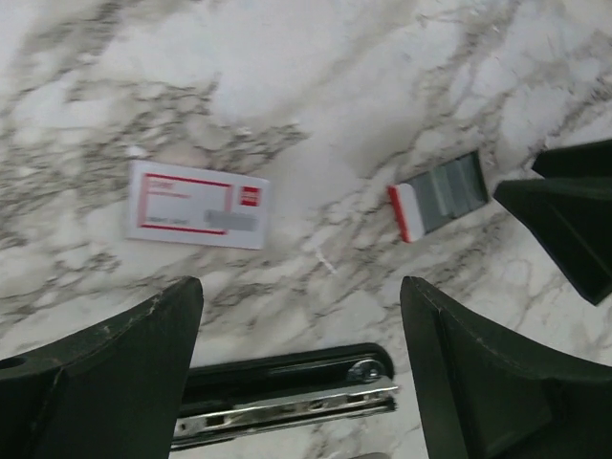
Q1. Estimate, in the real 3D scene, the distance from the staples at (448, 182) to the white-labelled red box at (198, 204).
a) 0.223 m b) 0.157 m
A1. b)

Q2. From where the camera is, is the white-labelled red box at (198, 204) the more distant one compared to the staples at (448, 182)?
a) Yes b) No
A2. b)

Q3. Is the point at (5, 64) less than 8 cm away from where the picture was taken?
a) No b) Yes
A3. a)

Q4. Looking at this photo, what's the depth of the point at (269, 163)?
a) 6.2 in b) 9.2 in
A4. b)

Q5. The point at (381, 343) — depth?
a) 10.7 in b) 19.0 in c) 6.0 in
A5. a)

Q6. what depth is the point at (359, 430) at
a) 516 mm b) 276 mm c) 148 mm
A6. b)

